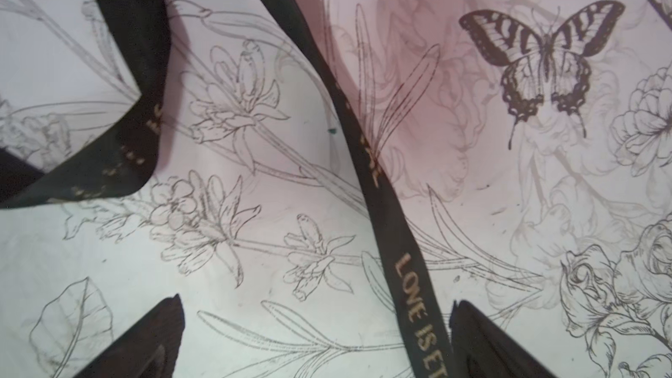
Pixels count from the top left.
### Find the left/right offset of the paper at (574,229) relative to the tips of the gripper. Give it in cm. Roughly is fine.
right 15

### After a 3 cm push forward along its pointing axis, is the end effector still shy of the paper? Yes or no?
yes

